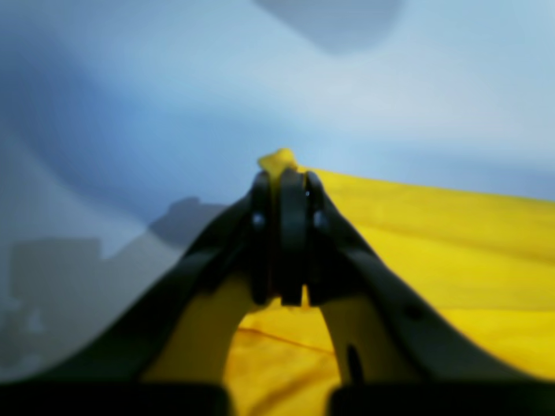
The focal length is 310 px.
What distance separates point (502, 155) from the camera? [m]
approx. 0.235 m
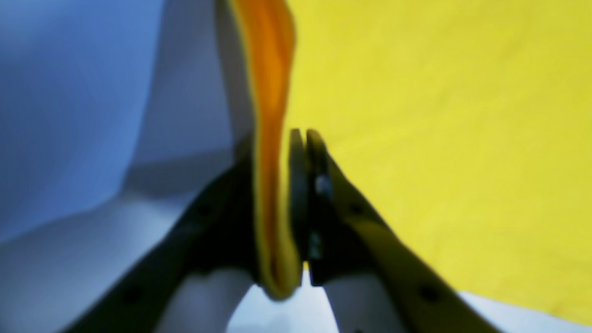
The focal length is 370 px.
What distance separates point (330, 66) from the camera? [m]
approx. 0.128 m
